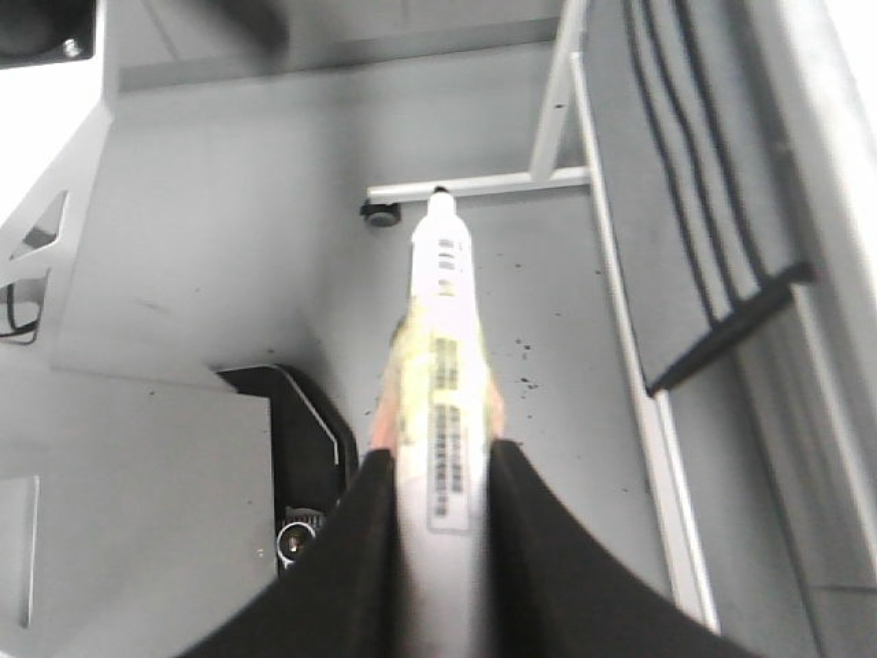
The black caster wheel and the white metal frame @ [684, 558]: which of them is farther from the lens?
That would be the black caster wheel.
